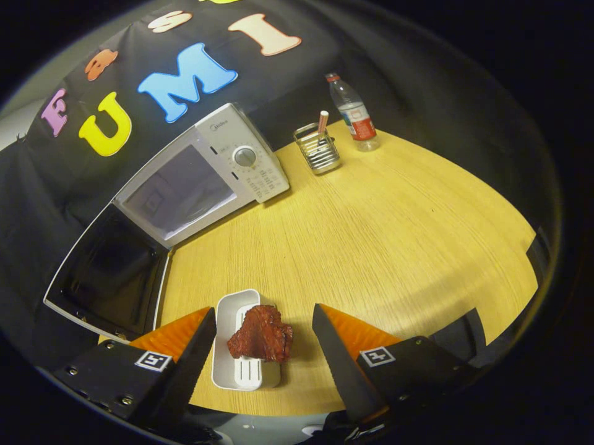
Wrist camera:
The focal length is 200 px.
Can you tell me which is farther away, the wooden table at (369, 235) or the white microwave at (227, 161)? white microwave
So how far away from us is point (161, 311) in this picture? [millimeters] 337
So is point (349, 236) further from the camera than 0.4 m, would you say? no
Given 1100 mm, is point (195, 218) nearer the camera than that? yes
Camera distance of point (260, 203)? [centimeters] 46
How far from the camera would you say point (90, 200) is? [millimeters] 624
